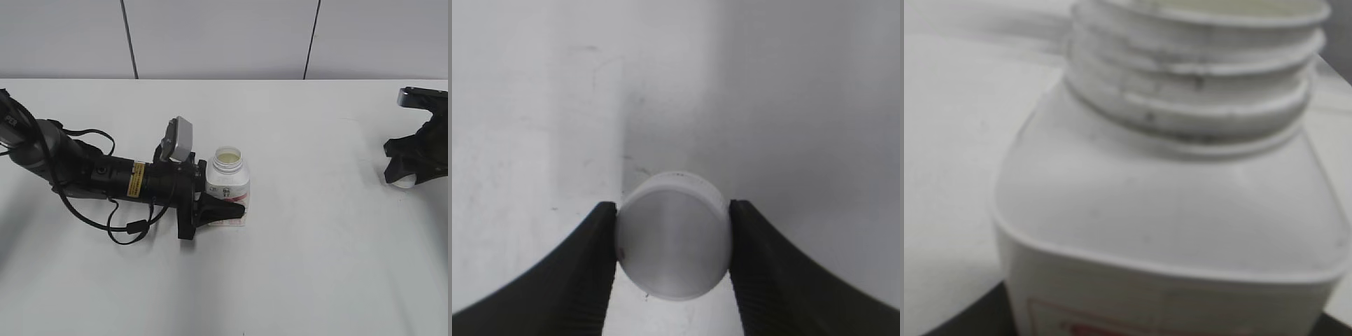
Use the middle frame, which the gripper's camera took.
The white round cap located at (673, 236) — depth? Looks like 10.7 centimetres.
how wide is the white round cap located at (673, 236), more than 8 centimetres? Nope
